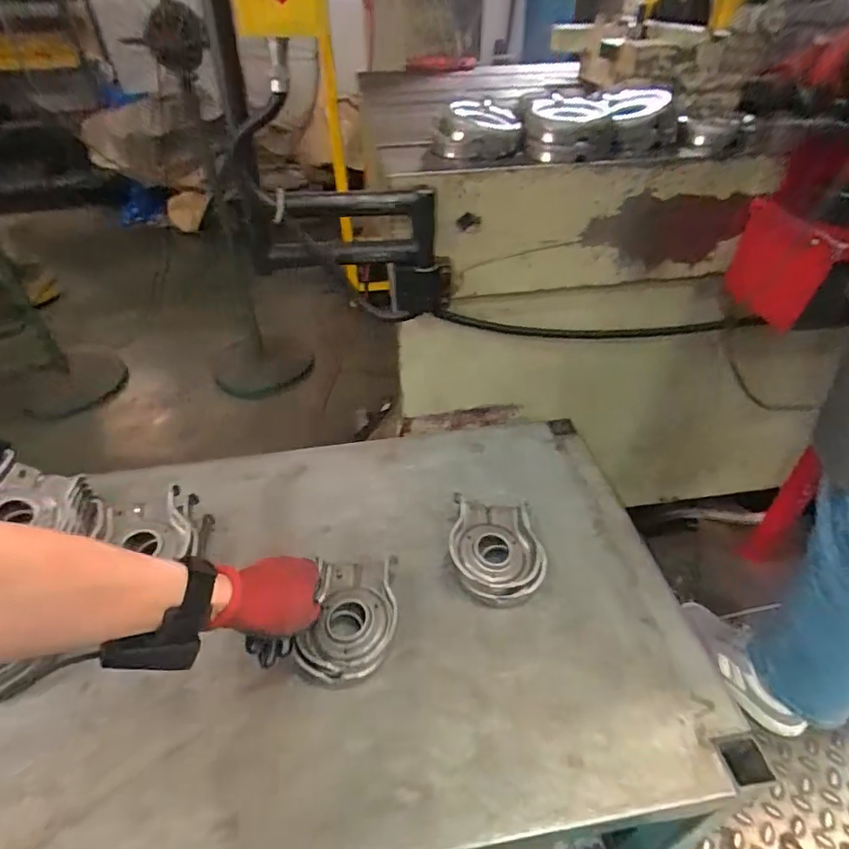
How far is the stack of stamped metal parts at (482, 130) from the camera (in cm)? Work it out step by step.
Edges: (435, 130), (523, 130)
Physical size ≈ 11.3 cm
Apparent size = 523 - 435 = 88 px
Focal length ≈ 520 px
Depth = focal length × physical size / apparent size = 520 × 11.3 / 88 = 66.8 cm
